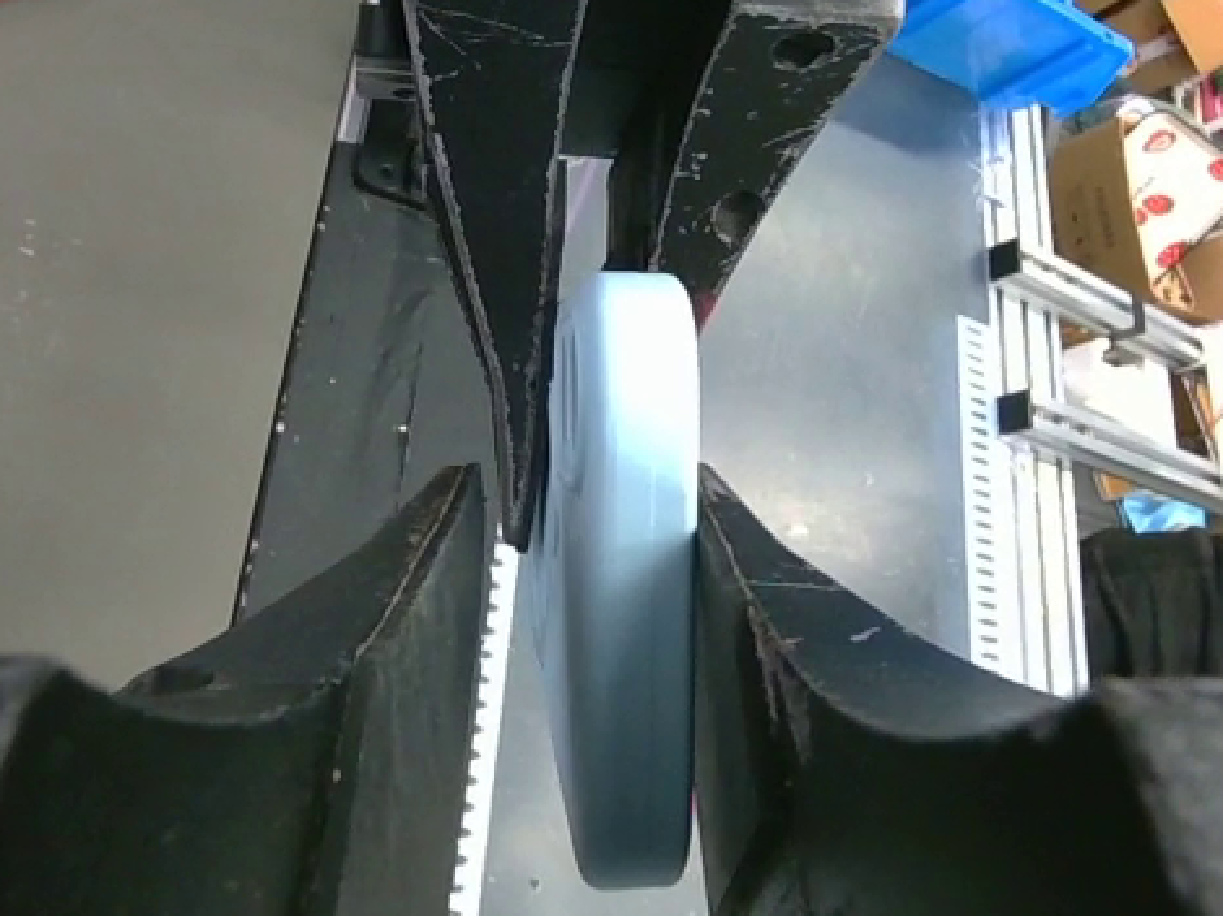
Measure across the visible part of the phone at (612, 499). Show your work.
Real span ≈ 7.1 cm
Edge pixels: (604, 888), (618, 272)
Span in the image = √((618 - 604)² + (888 - 272)²) = 616 px
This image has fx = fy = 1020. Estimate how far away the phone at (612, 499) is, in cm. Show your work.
Distance from the camera = focal length · real span / span in the image = 1020 · 7.1 / 616 = 11.8 cm
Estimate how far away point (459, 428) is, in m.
0.499
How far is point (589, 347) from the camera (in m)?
0.120
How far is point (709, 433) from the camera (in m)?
0.591
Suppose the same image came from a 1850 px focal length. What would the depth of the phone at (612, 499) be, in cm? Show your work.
Distance from the camera = focal length · real span / span in the image = 1850 · 7.1 / 616 = 21.3 cm
